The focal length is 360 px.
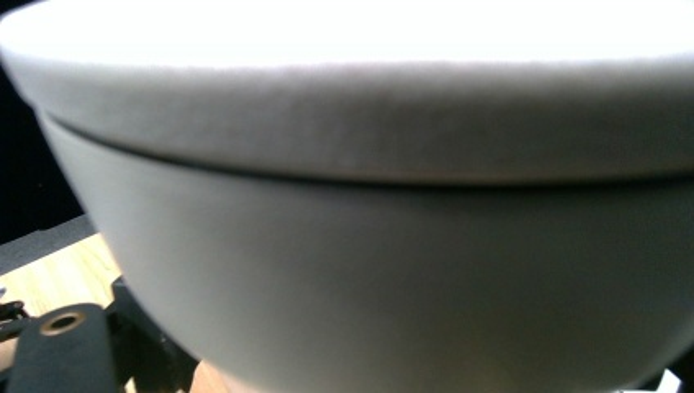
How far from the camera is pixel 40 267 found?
470 millimetres

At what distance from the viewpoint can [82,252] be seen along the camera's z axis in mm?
492

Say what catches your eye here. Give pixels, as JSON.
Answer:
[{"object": "tub", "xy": [393, 246]}]

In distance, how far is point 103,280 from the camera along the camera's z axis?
1.494 ft
